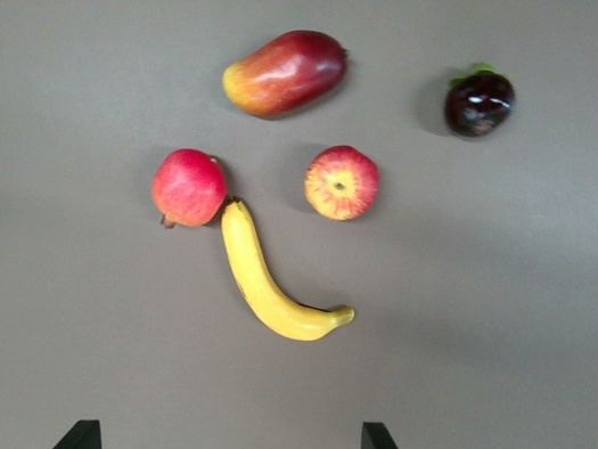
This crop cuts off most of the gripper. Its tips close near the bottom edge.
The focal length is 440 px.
- the banana near <296, 321> lateral displacement from the gripper axis: right by 2.1 in
- the apple near <342, 177> lateral displacement from the gripper axis: right by 3.5 in
- distance from camera to the apple near <342, 177>: 16.6 in
- end effector to the banana near <296, 321> axial: 13.0 in
